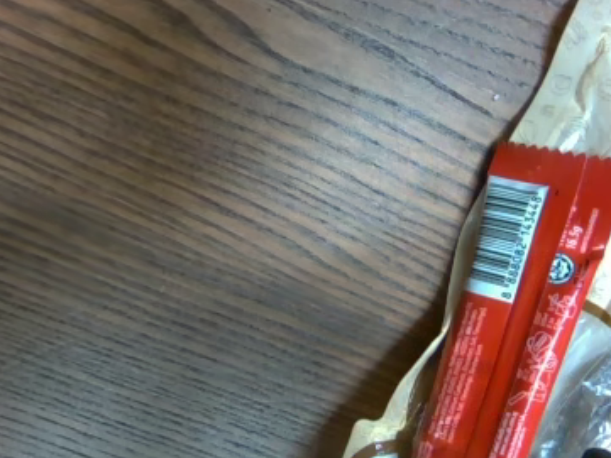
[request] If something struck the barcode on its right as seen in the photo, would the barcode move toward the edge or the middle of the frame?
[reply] the middle
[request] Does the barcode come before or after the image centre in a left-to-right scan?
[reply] after
